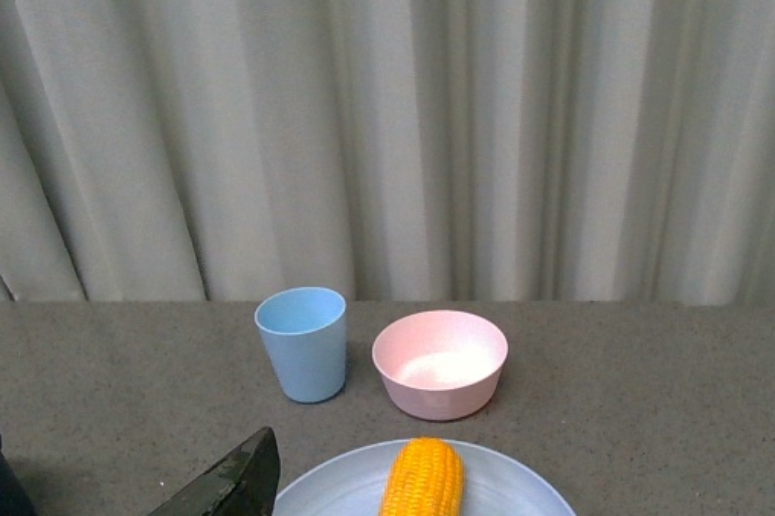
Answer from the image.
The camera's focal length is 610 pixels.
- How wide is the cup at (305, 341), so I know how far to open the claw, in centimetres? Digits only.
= 6.8
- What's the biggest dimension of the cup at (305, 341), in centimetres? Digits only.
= 10.4
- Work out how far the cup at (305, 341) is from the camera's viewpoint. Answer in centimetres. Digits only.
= 50.0
